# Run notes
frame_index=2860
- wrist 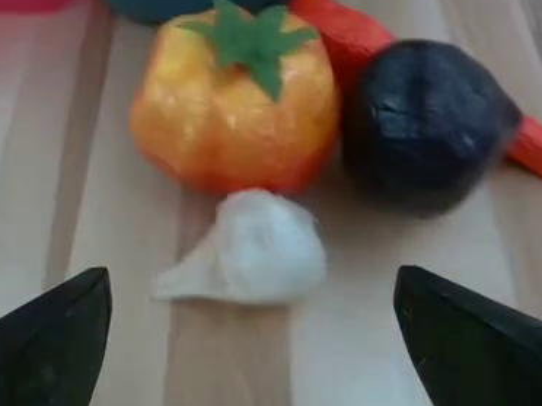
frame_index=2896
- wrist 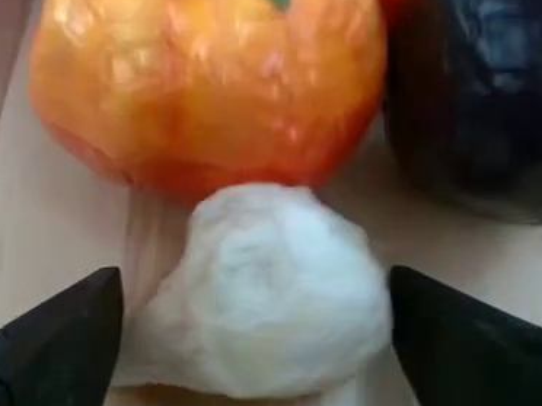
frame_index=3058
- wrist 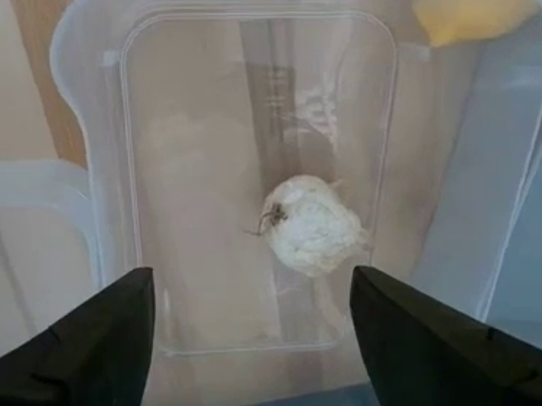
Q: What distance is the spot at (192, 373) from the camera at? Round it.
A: 27 cm.
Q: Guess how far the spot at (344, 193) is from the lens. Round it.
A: 24 cm.
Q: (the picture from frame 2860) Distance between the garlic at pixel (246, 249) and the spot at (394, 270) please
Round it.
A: 7 cm.
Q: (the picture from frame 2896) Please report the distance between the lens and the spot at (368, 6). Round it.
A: 10 cm.
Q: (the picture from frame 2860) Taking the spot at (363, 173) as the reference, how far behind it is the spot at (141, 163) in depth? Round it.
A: 3 cm.
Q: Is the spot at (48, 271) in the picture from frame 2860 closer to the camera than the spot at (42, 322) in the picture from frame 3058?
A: Yes.
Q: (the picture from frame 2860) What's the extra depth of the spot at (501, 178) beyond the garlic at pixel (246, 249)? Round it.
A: 7 cm.
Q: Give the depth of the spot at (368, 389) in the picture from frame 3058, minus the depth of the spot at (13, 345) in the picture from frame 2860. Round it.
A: 22 cm.
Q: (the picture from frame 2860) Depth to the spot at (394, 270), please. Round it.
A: 20 cm.
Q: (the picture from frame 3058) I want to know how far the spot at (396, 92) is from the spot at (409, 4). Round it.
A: 4 cm.
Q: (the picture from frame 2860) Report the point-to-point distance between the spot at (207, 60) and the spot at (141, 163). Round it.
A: 7 cm.
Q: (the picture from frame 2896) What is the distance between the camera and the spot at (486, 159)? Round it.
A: 10 cm.
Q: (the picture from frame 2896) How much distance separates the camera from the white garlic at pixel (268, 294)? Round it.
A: 8 cm.
